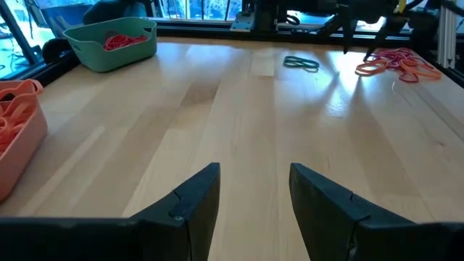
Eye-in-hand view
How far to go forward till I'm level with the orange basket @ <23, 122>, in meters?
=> 0.150 m
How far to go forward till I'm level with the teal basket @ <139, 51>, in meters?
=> 0.377 m
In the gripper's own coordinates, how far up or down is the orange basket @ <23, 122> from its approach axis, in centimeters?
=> down 2.3 cm
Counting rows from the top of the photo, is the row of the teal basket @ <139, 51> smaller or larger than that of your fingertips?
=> smaller
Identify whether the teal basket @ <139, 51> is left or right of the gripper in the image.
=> left
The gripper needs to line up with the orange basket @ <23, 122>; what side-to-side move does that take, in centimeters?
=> left 24.6 cm
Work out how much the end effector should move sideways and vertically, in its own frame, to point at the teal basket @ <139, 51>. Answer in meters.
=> left 0.193 m; up 0.049 m
